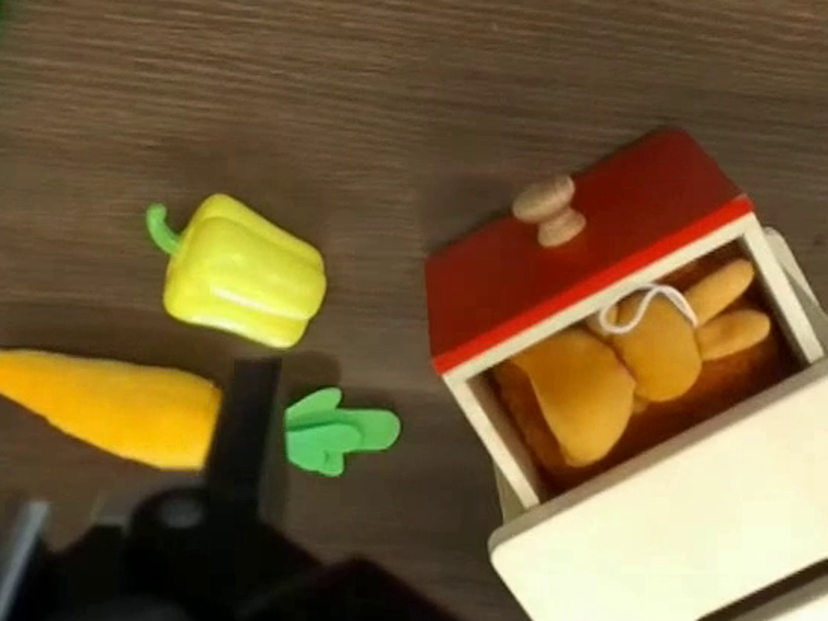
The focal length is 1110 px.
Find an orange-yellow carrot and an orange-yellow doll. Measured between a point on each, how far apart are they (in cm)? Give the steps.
Orange-yellow carrot: at (101, 401), depth ≈ 46.1 cm
Orange-yellow doll: at (579, 393), depth ≈ 38.4 cm
Offset in the image plane ≈ 18.7 cm
Depth offset = 46.1 − 38.4 = 7.7 cm
Straight-line distance = √(offset in the image plane² + depth offset²) = √(18.7² + 7.7²) = 20.2 cm
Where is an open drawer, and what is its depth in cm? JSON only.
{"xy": [594, 240], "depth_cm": 38.9}
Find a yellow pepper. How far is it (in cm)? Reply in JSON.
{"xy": [247, 268], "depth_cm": 43.0}
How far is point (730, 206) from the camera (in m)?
0.356
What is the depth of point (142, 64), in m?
0.432
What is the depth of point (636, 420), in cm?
39.2
